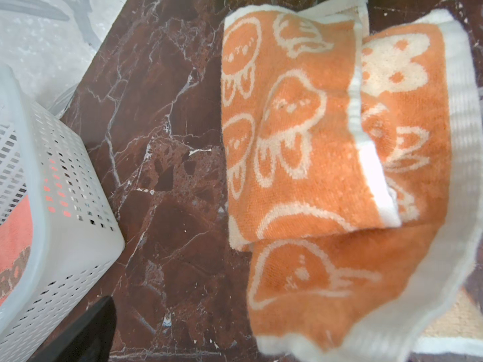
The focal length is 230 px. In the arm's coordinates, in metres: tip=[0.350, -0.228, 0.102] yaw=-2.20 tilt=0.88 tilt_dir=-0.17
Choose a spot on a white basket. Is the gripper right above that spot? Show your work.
White basket: pixel (32, 148)
Going straight down, the gripper lands at: (275, 285)
Error right in the image ≈ -0.155 m
Error up in the image ≈ 0.097 m
Image right, in the arm's axes = (cos(yaw), sin(yaw)) = (cos(-2.20), sin(-2.20)) = (-0.589, -0.808)
Image up, in the arm's axes = (-sin(yaw), cos(yaw)) = (0.808, -0.589)
Move = error right × image right + error up × image up = -0.155 × (-0.589, -0.808) + 0.097 × (0.808, -0.589) = (0.170, 0.068) m
Target = tip + move = (0.350, -0.228) + (0.170, 0.068) = (0.520, -0.160) m
Distance to move = √(0.170² + 0.068²) = 0.183 m
Lined up (within 0.02 m)? 0.183 ≥ 0.02, so no
